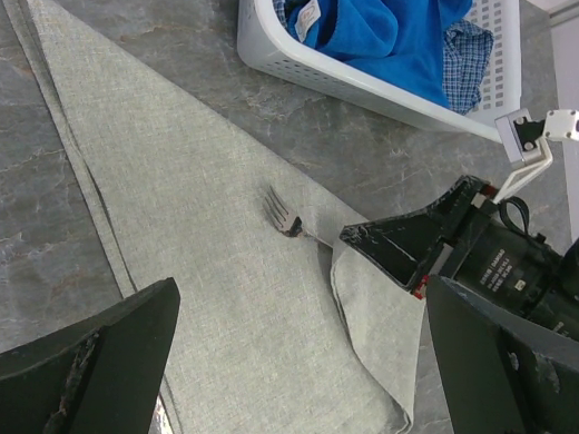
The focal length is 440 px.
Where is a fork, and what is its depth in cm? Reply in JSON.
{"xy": [285, 219], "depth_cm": 40.9}
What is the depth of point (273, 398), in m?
0.39
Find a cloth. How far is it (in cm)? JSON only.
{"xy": [288, 386], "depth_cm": 40.2}
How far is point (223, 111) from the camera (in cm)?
38.6
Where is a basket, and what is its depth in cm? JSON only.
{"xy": [258, 23], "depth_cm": 29.9}
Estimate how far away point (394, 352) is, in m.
0.49
